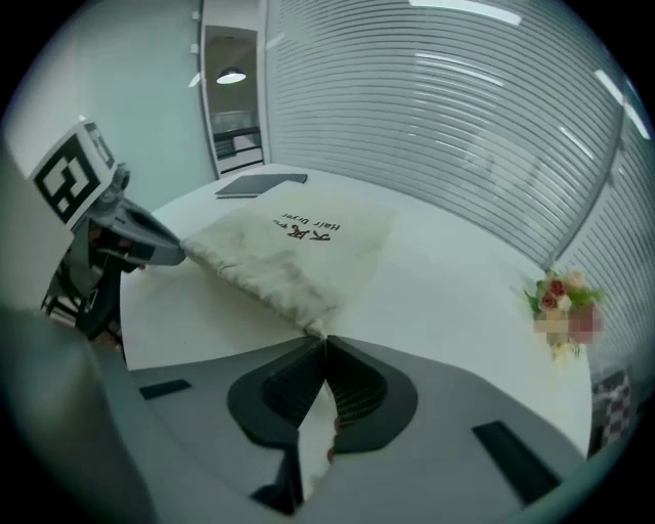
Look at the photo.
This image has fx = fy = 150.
1. Work out how far the spot at pixel (x=214, y=189) is from the camera's viewpoint. Answer in cm. Tell me briefly.
38.3 centimeters or so.
2. How much is the distance from the spot at pixel (x=378, y=270) to the spot at pixel (x=380, y=207), in cm? Tell me briefly.
It comes to 17.8 centimeters.
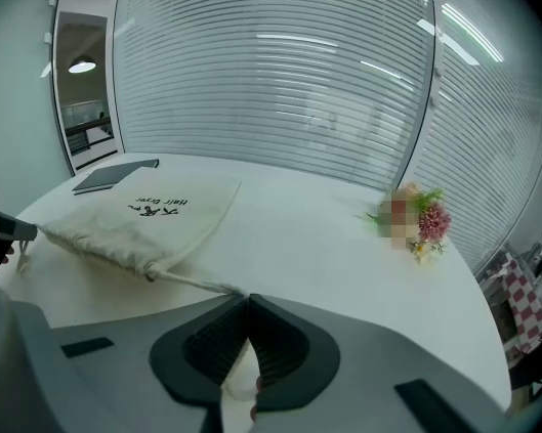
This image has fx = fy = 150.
3. Work out how far the bag at (x=143, y=218) is from the camera's viewpoint. Answer in cm. Tell me briefly.
16.6 centimeters or so.
4. How much is the distance from the bag at (x=143, y=218) to the spot at pixel (x=287, y=248), in cm? Tell me briefly.
It comes to 19.8 centimeters.
